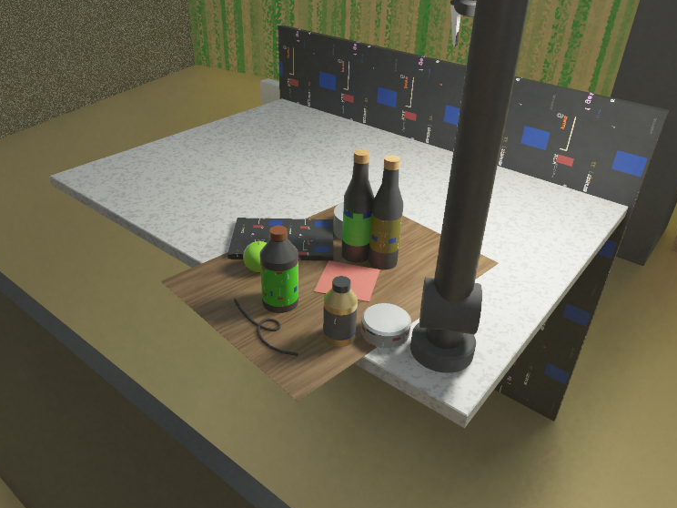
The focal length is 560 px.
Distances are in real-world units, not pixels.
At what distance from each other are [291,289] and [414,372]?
0.849 ft

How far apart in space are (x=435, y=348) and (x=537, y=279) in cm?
35.1

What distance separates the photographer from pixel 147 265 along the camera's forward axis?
2.491 metres

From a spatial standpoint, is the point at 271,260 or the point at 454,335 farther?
the point at 271,260

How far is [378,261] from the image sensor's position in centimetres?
112.1

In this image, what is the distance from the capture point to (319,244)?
117.8cm

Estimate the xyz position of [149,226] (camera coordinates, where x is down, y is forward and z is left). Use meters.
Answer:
(-0.062, 1.241, 0.420)

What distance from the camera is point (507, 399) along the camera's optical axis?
190.9 cm

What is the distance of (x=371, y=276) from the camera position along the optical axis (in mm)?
1106

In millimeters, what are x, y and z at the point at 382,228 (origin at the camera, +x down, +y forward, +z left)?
(-48, 1078, -86)

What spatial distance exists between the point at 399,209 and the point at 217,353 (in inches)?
47.95

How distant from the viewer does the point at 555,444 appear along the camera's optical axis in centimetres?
175.9

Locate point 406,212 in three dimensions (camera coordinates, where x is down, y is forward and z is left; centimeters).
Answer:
(-9.9, 133.2, -16.2)

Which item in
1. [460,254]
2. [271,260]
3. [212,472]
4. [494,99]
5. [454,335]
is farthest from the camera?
[271,260]

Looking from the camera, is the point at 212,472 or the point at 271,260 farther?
the point at 271,260

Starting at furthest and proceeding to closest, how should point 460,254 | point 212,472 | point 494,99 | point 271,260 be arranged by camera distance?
point 271,260
point 460,254
point 494,99
point 212,472

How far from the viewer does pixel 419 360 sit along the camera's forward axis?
90.7 centimetres

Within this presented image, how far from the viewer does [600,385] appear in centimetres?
197.6

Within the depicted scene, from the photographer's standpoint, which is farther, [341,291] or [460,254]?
[341,291]

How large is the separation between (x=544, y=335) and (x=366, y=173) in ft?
3.179

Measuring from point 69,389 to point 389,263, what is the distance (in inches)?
24.40

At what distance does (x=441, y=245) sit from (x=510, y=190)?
0.712 metres

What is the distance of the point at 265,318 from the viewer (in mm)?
993
